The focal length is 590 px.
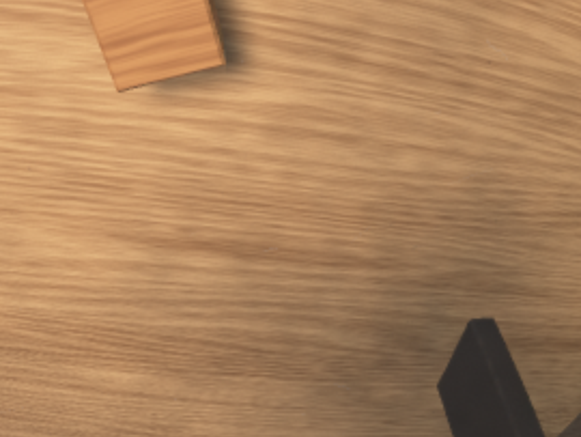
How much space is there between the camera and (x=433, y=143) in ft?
0.857

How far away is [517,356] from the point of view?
38.0 centimetres

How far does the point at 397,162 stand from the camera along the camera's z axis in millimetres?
265

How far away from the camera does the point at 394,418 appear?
0.408 m

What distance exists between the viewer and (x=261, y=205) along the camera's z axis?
0.888 feet

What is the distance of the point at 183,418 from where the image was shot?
0.377 meters

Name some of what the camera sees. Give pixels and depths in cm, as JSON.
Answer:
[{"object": "block", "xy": [153, 13], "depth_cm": 17.0}]

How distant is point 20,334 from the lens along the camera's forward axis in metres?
0.307
